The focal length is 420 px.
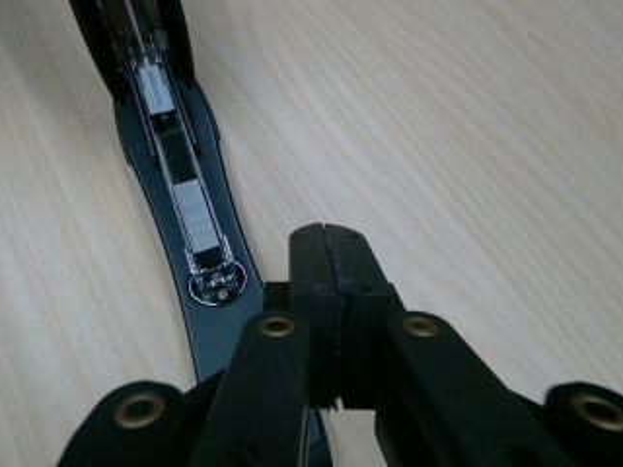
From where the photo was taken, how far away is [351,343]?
83 millimetres

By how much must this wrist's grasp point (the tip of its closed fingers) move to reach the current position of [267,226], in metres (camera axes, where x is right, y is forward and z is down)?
(-0.026, 0.118, -0.010)

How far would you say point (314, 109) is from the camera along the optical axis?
0.262 m

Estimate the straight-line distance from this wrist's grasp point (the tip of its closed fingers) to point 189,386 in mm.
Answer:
122

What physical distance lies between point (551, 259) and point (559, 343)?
0.046 metres

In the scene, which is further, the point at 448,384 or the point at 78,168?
the point at 78,168

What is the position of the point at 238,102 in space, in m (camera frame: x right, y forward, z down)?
(-0.045, 0.257, -0.081)

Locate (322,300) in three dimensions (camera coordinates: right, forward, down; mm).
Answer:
(2, 83, 13)

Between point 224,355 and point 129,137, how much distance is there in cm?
12.6

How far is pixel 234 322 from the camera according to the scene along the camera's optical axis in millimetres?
195

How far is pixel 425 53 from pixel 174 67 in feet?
0.555

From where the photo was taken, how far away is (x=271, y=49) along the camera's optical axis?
0.902 ft

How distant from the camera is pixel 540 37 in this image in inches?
12.08

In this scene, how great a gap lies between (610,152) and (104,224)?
1.011 feet

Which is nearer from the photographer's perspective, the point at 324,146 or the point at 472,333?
the point at 472,333

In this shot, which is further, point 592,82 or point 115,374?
point 592,82

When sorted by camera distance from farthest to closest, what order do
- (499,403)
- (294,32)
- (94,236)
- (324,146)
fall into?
(294,32)
(324,146)
(94,236)
(499,403)

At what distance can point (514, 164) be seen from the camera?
0.265 meters

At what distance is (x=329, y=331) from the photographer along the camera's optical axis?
84mm

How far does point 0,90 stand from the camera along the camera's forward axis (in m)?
0.240

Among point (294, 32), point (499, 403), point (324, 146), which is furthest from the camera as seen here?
point (294, 32)

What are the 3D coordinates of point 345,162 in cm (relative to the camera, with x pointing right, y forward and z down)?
(2.0, 25.1, -4.2)

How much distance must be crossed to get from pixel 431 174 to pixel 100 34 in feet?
0.619

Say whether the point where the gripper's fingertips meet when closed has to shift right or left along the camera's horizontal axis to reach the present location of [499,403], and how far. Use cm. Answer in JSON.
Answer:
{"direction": "right", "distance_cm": 2.3}

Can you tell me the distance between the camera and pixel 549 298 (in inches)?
9.30

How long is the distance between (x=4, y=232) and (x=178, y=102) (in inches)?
4.54

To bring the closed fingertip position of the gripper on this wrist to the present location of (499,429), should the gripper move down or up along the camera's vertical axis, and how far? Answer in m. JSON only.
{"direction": "down", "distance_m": 0.018}
